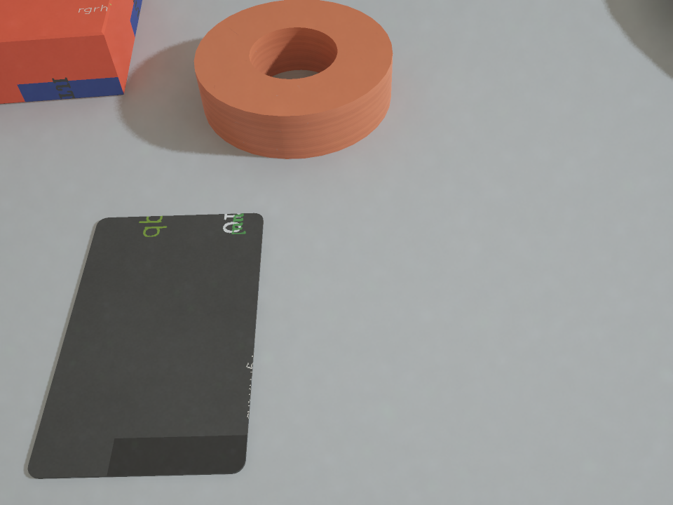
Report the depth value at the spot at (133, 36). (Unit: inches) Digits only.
11.1

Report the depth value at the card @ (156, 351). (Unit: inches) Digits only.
7.3

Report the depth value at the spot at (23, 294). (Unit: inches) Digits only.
7.9

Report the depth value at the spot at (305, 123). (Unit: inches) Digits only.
8.8

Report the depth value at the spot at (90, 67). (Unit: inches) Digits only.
9.8

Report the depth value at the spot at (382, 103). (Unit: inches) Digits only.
9.5

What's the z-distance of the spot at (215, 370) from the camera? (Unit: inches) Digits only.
7.2

